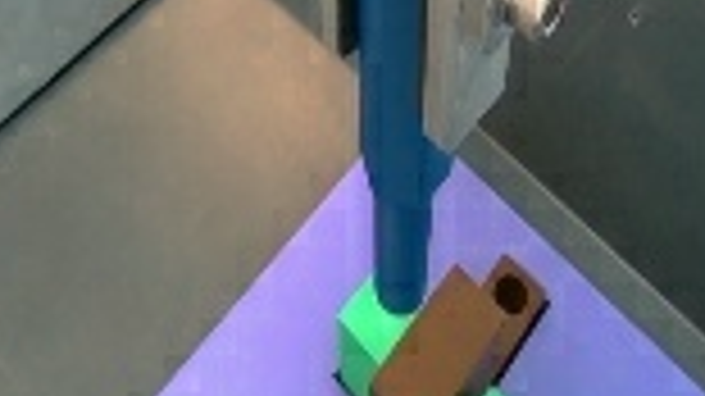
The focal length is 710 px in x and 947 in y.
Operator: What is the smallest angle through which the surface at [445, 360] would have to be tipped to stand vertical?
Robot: about 89 degrees
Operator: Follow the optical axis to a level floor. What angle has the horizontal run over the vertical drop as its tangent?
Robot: about 33 degrees
